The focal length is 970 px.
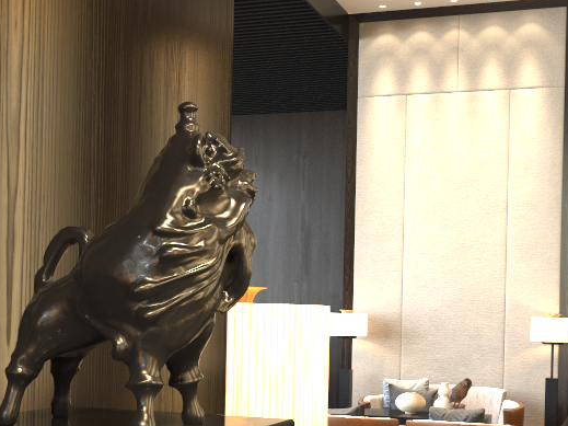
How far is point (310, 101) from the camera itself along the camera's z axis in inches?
480

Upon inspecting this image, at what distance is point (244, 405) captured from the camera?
1.47m

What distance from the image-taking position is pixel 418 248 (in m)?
9.07

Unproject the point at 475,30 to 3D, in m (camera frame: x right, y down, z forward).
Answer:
(1.76, -1.67, 9.11)

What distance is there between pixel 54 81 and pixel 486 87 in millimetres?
8368

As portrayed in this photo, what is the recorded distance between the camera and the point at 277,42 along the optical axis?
967cm

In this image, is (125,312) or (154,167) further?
(154,167)

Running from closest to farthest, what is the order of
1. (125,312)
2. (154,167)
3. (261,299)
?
1. (125,312)
2. (154,167)
3. (261,299)

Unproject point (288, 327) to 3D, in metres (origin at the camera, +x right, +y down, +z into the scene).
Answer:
(0.01, 0.18, 1.51)

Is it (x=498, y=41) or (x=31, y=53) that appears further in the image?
(x=498, y=41)

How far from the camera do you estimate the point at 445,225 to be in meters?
9.01

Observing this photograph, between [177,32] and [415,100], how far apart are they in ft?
26.8

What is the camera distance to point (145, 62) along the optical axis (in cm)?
115

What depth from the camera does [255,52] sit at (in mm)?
10078

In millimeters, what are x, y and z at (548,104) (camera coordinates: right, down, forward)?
(2379, -965, 8805)

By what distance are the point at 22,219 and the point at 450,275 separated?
324 inches

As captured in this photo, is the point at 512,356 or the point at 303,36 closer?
the point at 512,356

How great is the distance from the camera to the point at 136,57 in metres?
1.13

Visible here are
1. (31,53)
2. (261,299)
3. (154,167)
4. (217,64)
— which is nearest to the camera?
(154,167)

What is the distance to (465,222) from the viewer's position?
895 cm

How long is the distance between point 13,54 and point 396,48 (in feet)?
28.4

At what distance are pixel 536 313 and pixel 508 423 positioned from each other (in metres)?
1.22

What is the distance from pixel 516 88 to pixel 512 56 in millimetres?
293
